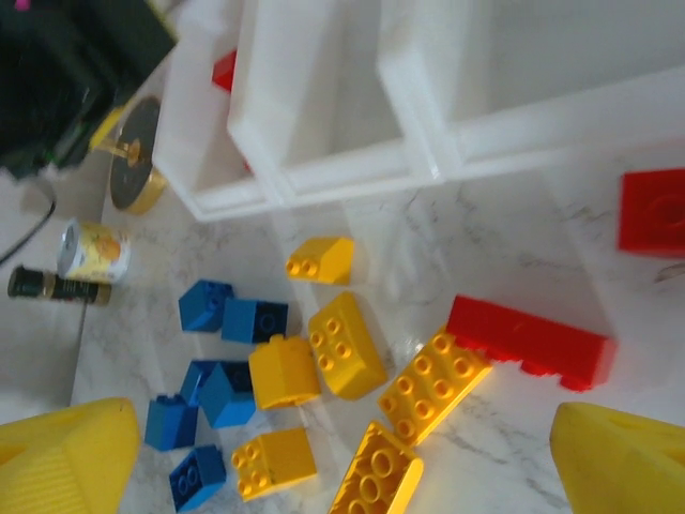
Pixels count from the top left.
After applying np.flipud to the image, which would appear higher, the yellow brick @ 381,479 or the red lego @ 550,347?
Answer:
the yellow brick
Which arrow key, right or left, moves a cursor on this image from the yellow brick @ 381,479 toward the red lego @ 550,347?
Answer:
right
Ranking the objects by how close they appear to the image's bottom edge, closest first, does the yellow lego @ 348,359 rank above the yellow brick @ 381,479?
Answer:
no
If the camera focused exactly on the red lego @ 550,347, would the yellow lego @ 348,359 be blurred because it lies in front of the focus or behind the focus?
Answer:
behind the focus
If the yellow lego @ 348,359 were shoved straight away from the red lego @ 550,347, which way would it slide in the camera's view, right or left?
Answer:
left
